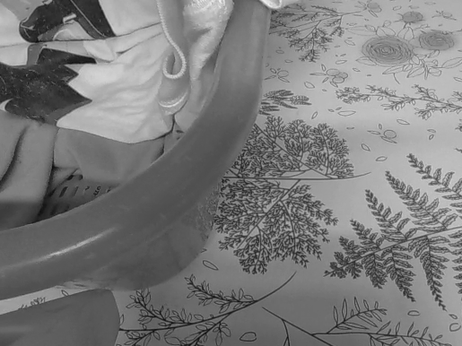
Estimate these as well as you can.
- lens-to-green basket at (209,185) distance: 8.6 centimetres
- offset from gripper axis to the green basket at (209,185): left 2.0 centimetres; up 3.2 centimetres
